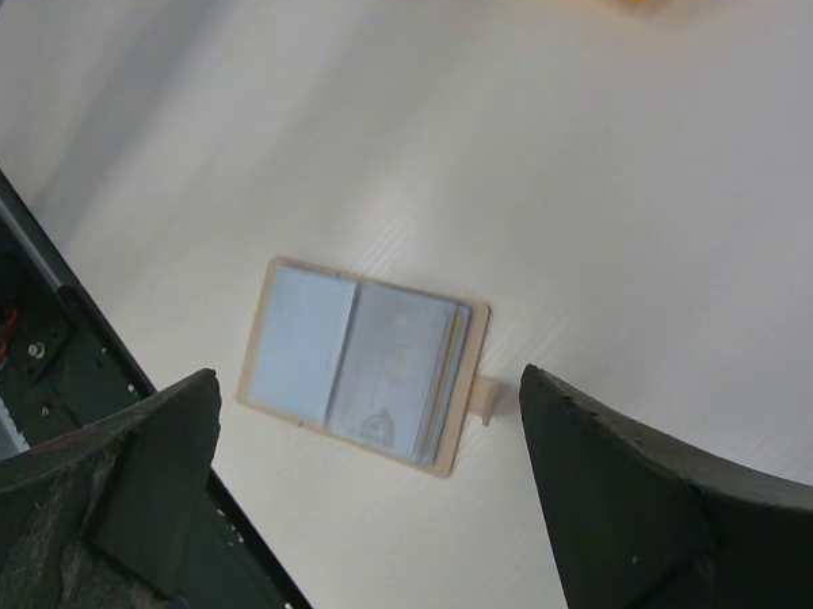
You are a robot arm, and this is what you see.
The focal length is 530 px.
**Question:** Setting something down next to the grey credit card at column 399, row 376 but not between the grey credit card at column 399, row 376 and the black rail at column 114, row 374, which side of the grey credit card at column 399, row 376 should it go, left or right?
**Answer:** Right.

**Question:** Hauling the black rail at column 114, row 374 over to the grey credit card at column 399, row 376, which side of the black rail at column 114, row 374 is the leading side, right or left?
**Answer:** Right.

